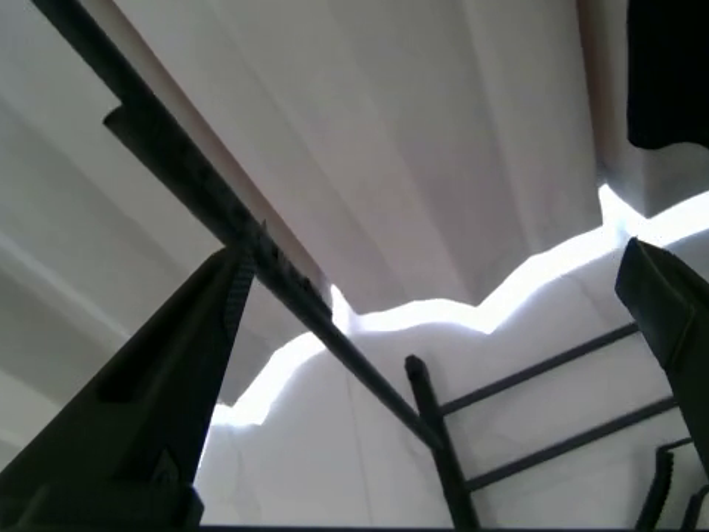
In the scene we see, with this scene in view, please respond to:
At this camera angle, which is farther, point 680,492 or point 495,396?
point 495,396

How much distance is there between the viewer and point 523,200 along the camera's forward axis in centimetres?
83.1

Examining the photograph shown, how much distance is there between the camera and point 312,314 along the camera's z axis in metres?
0.50

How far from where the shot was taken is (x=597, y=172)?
0.84 m

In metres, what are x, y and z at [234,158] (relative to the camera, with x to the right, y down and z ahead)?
(-0.178, -0.159, 0.730)

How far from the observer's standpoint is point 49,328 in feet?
2.87

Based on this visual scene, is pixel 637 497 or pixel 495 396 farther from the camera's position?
pixel 495 396

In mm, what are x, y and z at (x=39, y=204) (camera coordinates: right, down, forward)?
(-442, -86, 708)

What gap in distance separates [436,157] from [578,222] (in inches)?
14.25

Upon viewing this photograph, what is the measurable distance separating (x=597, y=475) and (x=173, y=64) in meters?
0.84

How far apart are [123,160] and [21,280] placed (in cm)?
28.0

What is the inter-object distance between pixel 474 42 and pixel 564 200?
366 millimetres

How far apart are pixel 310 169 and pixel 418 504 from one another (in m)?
0.58

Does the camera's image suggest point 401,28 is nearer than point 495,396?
Yes

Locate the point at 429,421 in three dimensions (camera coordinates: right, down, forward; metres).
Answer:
(0.135, 0.281, 0.849)

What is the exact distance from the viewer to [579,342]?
0.83m

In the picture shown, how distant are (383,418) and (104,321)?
0.53 m

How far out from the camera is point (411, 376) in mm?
916

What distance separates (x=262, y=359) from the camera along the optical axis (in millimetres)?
1059

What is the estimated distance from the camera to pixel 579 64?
0.69m

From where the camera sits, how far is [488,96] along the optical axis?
688 millimetres
